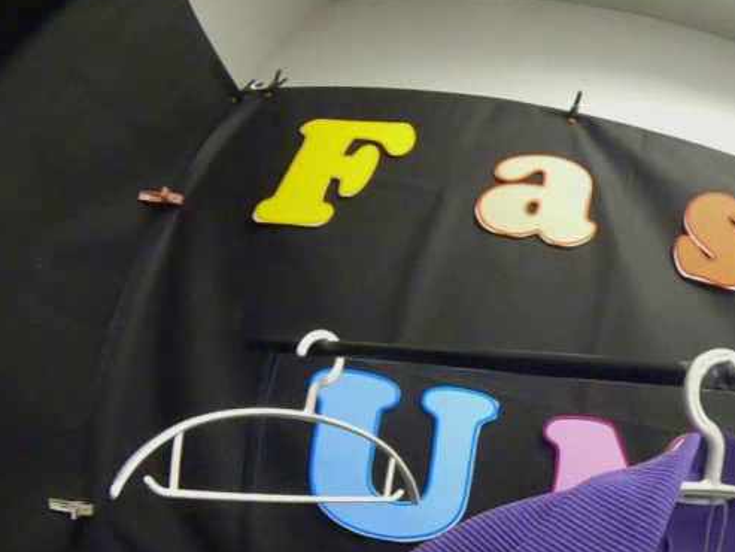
[request] the surface at [570, 61] or the surface at [580, 109] nearer to camera
[reply] The surface at [580, 109]
[request] The surface at [686, 257] further away than the surface at [622, 164]? Return a boolean.
[reply] False
[request] Q: distance between the surface at [570, 61] and the surface at [622, 164]? Give it in centimeters.
[reply] Approximately 82 centimetres
[request] Which one is deeper in the image, the surface at [388, 48] or the surface at [339, 133]?
[reply] The surface at [388, 48]
[request] Between the surface at [686, 257] and the surface at [388, 48], what's the distance? Give it in centimeters.
[reply] Approximately 138 centimetres
